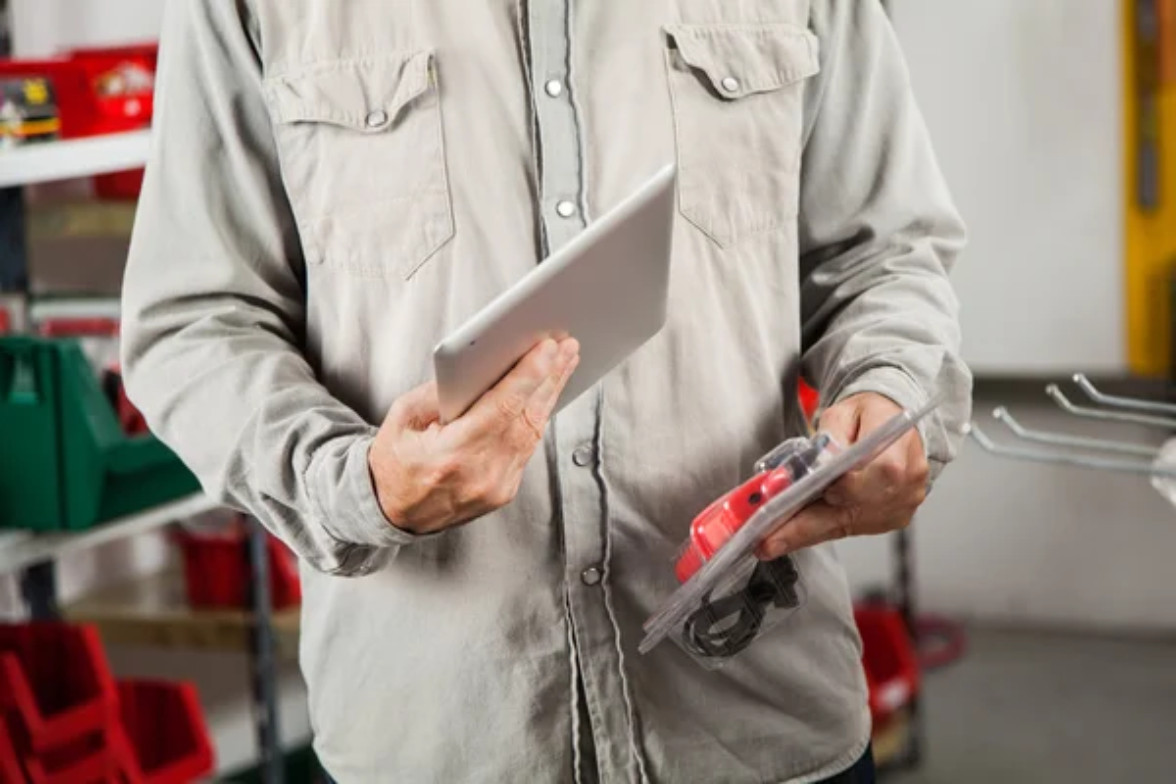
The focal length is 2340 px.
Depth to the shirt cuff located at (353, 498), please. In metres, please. Approximately 1.55 metres.
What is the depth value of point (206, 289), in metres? It's 1.68 metres away.
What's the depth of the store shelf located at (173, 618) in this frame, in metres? Around 3.08 metres.
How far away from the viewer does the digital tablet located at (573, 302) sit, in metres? Roughly 1.50 metres.
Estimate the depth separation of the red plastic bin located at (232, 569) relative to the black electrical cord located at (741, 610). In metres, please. Approximately 1.43 metres.
